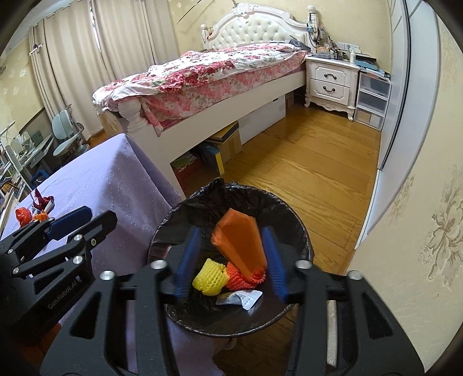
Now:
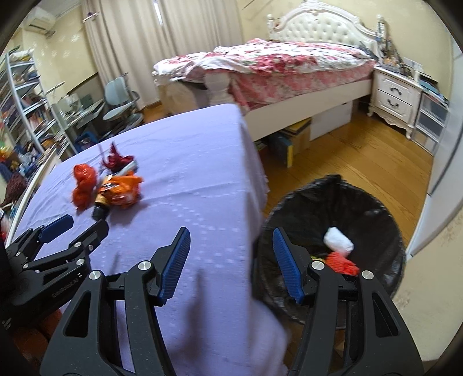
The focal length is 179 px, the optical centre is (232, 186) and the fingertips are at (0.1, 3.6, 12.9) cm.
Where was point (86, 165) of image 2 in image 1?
[23, 208]
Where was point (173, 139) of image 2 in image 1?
[76, 177]
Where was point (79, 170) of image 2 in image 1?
[19, 213]
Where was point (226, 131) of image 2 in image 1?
[104, 163]
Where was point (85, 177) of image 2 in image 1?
[23, 218]
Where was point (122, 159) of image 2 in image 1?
[45, 199]
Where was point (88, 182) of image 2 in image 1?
[25, 222]
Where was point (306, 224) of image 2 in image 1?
[202, 231]
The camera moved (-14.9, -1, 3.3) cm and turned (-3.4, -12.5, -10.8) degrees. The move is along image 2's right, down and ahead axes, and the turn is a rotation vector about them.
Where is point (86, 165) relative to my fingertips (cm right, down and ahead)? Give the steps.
Match in image 1: (23, 208)
Lens distortion: too large to triangulate
Depth by eye ≈ 21.9 cm
Right of the camera ≈ -24.0 cm
Down from the camera ≈ -3.5 cm
Offset = (right, down, depth) - fingertips = (-24.0, -3.5, 21.9) - (0.1, 3.6, 12.9) = (-24.1, -7.1, 9.0) cm
Between the fingers? no
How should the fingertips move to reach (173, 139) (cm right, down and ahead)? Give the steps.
Match in image 1: (76, 177)
Lens distortion: too large to triangulate
Depth by eye ≈ 29.3 cm
Right of the camera ≈ -10.3 cm
Down from the camera ≈ -8.3 cm
Offset = (right, down, depth) - fingertips = (-10.3, -8.3, 29.3) - (0.1, 3.6, 12.9) = (-10.4, -11.9, 16.4) cm
Between the fingers? no
